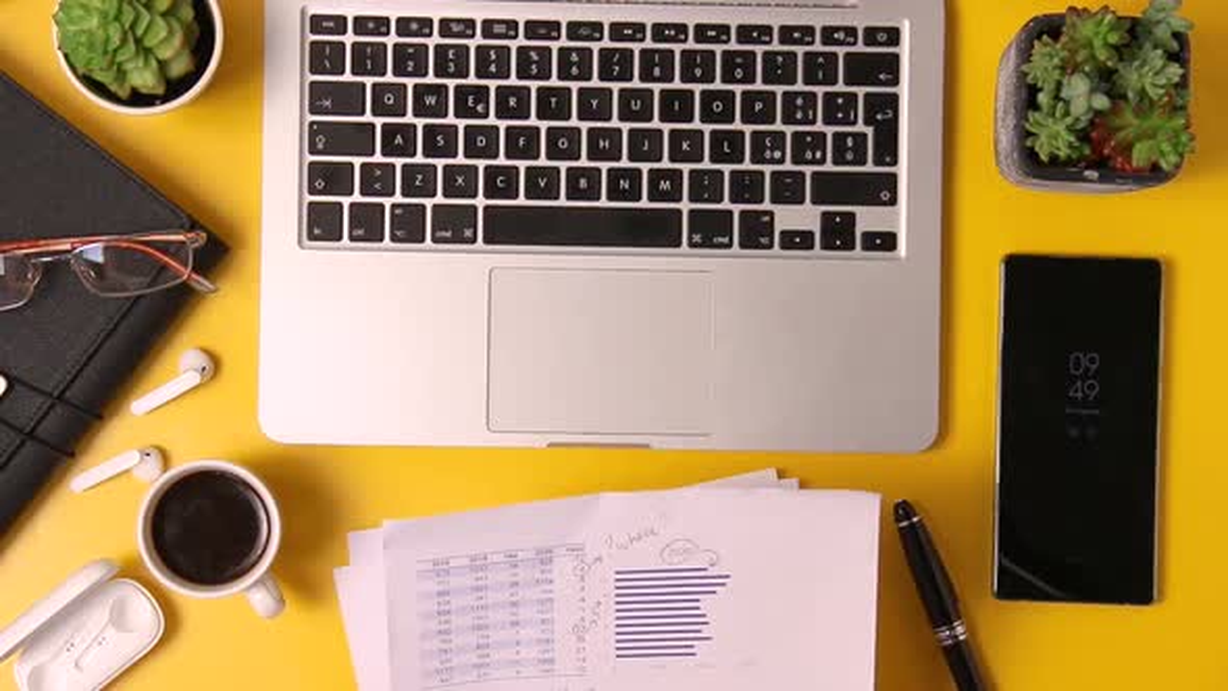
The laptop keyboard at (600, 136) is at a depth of 81.0cm.
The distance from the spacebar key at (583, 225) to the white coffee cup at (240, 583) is 22.5cm.
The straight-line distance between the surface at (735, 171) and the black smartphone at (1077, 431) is 19.9cm.
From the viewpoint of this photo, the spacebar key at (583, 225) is 81.2cm away.
